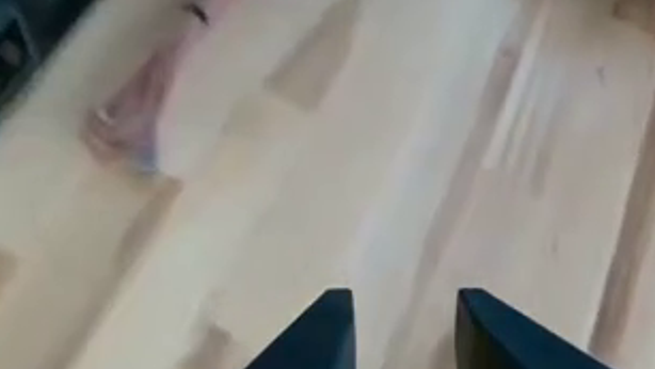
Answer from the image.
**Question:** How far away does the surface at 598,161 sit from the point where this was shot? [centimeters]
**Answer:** about 40.3 cm

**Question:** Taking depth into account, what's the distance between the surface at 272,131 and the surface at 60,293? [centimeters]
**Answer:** about 13.3 cm

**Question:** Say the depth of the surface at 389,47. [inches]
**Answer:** about 16.1 in

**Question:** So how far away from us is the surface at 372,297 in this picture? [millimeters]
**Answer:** about 343 mm

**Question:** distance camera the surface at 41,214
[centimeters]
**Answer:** about 33.1 cm

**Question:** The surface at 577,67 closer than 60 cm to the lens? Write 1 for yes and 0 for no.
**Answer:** 1

